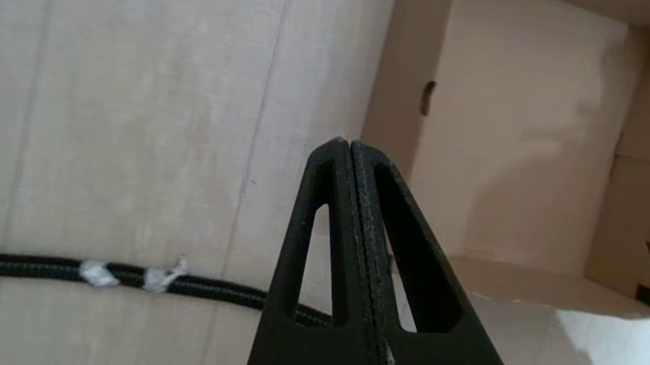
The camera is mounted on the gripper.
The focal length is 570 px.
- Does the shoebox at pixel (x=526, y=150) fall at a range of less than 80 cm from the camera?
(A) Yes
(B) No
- A
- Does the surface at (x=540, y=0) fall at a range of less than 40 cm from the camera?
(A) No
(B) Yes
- A
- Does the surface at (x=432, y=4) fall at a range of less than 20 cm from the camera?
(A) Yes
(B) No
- B
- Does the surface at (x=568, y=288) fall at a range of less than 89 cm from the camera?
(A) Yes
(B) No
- A
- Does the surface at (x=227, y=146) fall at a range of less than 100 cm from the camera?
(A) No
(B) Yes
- B
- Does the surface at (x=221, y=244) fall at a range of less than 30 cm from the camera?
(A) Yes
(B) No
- B
